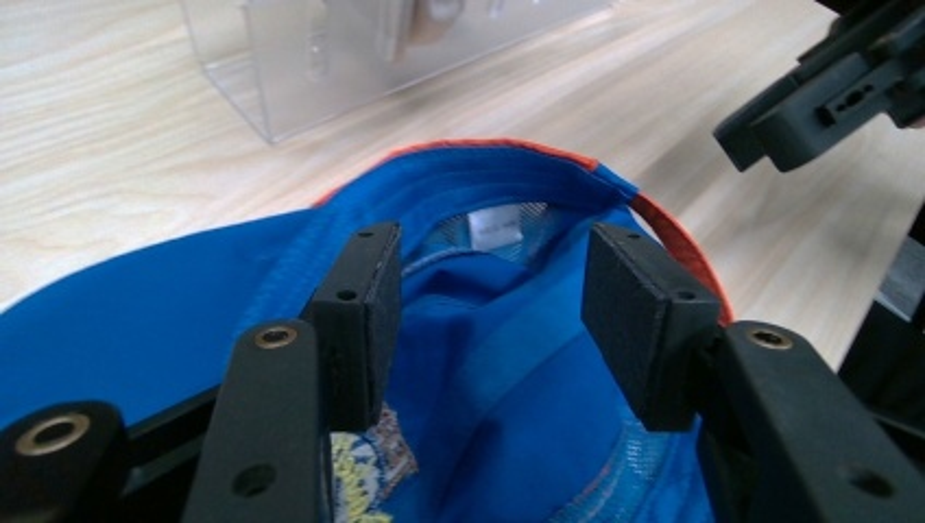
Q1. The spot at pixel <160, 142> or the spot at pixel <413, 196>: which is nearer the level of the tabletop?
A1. spot at pixel <160, 142>

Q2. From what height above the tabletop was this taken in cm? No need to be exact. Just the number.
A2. 17

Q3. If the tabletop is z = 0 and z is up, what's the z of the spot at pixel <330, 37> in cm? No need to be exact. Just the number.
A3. 5

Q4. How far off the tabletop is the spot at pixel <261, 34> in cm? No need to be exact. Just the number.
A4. 6

